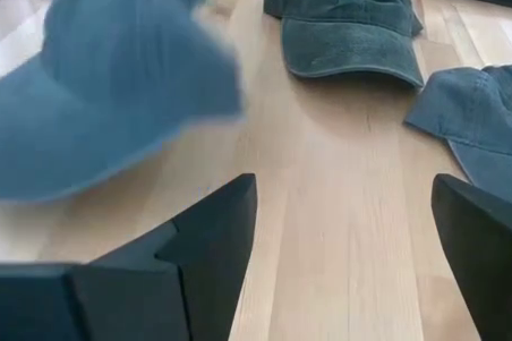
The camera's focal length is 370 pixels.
Question: If the hand keeps moving straight where it points, how far until the fingertips are level with the grey hat at [129, 76]?
Answer: 103 mm

Question: Which way in the onboard image, up or down, gets the tool pointing at the grey hat at [129, 76]?
Answer: Up

Question: how far is the grey hat at [129, 76] off the gripper centerline, left or right?
Answer: 107 mm left

